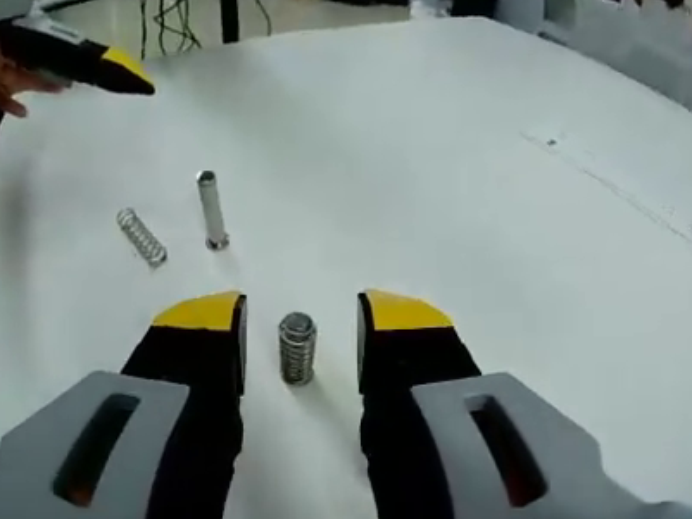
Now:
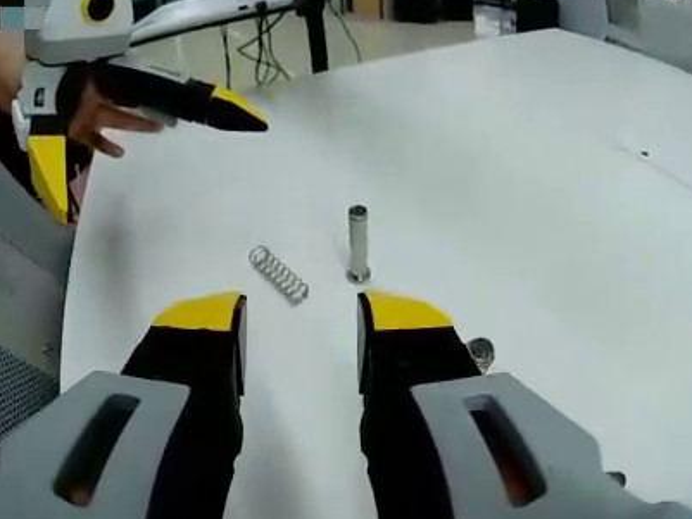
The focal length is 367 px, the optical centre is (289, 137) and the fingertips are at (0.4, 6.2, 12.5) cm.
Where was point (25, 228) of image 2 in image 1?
out of view
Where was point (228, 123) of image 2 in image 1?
[117, 85]
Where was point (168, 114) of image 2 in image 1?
[64, 75]
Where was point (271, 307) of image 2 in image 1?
[134, 270]
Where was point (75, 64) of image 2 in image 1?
out of view
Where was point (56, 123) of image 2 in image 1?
out of view
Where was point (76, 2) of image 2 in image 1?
out of view
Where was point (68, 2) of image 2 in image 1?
out of view
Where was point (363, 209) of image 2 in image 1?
[211, 175]
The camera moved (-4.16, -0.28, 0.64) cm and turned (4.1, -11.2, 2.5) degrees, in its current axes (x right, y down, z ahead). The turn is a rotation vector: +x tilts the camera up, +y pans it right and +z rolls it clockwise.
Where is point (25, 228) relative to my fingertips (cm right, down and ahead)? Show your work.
Same point in image 1: out of view, so can't triangulate
Estimated depth ≈ 24.9 cm
Right of the camera ≈ -22.9 cm
Down from the camera ≈ 7.9 cm
Offset = (right, down, depth) - fingertips = (-22.9, 7.9, 24.9) - (0.4, 6.2, 12.5) = (-23.3, 1.7, 12.4) cm
Would closing now pinch that exact spot? no
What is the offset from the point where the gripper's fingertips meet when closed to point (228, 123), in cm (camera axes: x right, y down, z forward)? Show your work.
Same point in image 1: (117, 85)
Lens distortion: too large to triangulate
Estimated depth ≈ 25.7 cm
Right of the camera = (x - centre x) × depth / focal length = (228 - 289) × 25.7 / 367 = -4.3 cm
Down from the camera = (y - centre y) × depth / focal length = (123 - 137) × 25.7 / 367 = -1.0 cm
Offset = (right, down, depth) - fingertips = (-4.3, -1.0, 25.7) - (0.4, 6.2, 12.5) = (-4.7, -7.2, 13.2) cm
Would closing now pinch that exact spot? no
